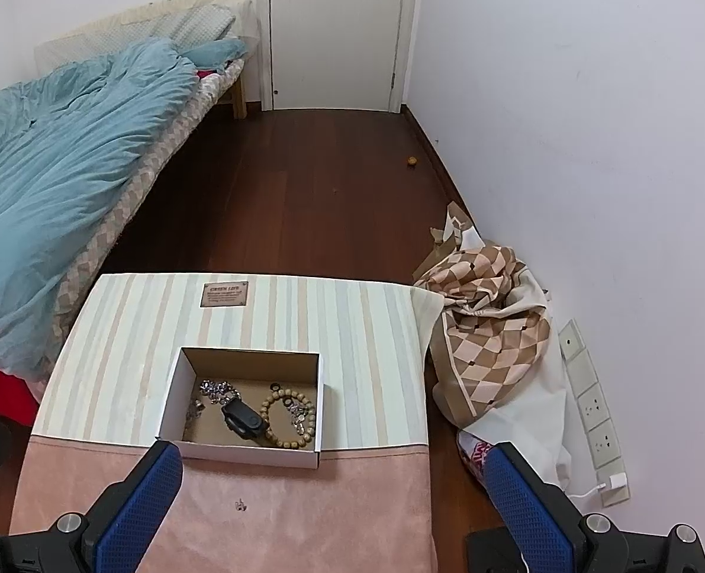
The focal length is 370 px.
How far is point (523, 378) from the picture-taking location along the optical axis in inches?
30.81

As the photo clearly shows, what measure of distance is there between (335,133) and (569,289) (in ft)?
5.479

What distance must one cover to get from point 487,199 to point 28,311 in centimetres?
137.1

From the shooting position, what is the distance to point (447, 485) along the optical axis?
2.559 ft

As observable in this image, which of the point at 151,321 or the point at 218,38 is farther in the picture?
the point at 218,38

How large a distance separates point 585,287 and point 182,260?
4.181ft

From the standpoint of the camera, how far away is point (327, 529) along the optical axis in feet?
1.119

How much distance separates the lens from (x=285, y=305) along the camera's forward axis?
554mm

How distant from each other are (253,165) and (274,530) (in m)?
1.701

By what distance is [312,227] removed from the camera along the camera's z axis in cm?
141.3

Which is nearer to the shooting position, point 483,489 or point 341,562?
point 341,562

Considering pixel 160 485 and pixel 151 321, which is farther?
pixel 151 321

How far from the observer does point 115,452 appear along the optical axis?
0.365 metres

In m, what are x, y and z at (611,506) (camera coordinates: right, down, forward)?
(0.564, 0.433, 0.522)

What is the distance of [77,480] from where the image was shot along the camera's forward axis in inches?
12.85

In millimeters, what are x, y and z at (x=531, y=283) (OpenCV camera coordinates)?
(481, -22, 902)

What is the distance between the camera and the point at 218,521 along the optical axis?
33.1cm

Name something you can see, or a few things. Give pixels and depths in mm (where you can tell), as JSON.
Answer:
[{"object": "wooden bead bracelet", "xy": [301, 443]}, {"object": "tabletop", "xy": [276, 559], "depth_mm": 310}, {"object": "silver chain", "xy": [216, 390]}]
